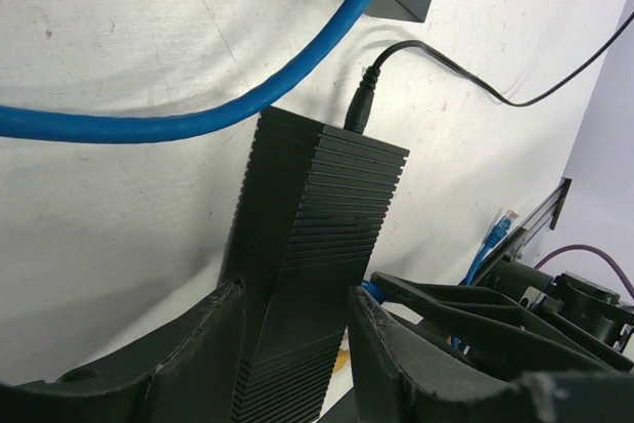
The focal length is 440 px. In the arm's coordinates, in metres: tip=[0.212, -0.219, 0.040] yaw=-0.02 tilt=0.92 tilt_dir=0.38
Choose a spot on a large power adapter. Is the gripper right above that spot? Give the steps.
Large power adapter: at (322, 172)
Where the gripper would land: (267, 277)
Error right in the picture: about 0.022 m
Error up in the picture: about 0.033 m
Picture right, in the arm's axes = (cos(yaw), sin(yaw)) = (cos(-0.02), sin(-0.02)) = (1.000, -0.020)
Picture up, in the arm's axes = (-sin(yaw), cos(yaw)) = (0.020, 1.000)
Move = error right * picture right + error up * picture up = 0.022 * (1.000, -0.020) + 0.033 * (0.020, 1.000) = (0.023, 0.033) m
New position = tip + move = (0.212, -0.219) + (0.023, 0.033) = (0.235, -0.186) m
Length of the move = sqrt(0.023^2 + 0.033^2) = 0.040 m
Lined up (within 0.02 m)? 0.040 >= 0.02, so no
